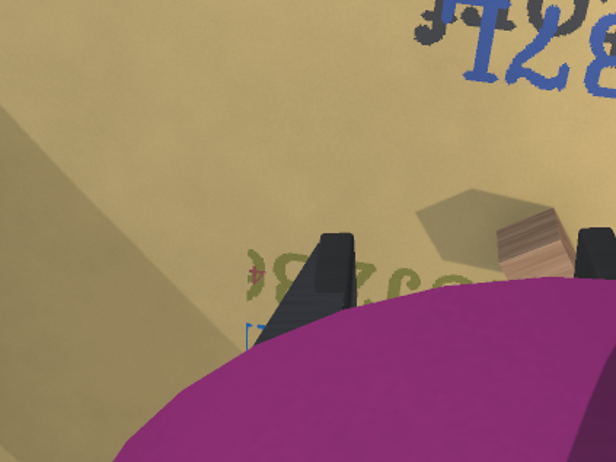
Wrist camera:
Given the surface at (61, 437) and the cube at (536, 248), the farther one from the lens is the surface at (61, 437).
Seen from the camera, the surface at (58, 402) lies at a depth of 336 millimeters.
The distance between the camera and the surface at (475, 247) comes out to 267 millimeters.
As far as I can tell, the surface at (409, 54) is 238 millimeters from the camera.
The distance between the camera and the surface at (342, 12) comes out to 235 millimeters.
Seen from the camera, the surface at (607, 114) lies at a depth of 237 millimeters.
